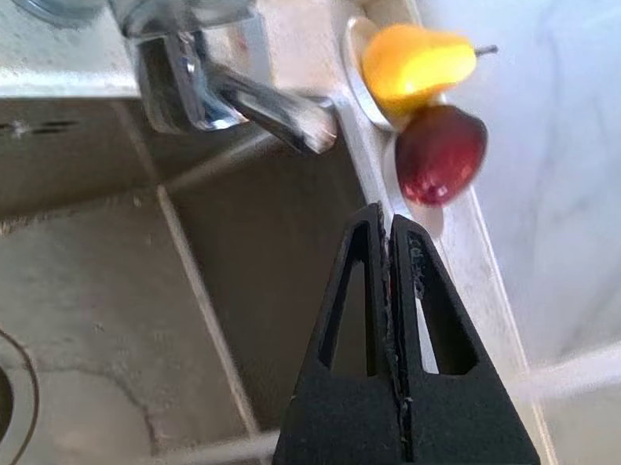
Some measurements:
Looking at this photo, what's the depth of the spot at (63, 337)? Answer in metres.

0.410 m.

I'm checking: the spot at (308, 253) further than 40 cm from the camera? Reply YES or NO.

YES.

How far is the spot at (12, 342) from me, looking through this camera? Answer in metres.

0.378 m.

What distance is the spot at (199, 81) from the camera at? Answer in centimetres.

20.1 cm.

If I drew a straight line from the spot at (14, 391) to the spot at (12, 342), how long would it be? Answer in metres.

0.035 m.

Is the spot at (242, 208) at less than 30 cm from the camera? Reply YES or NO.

NO.

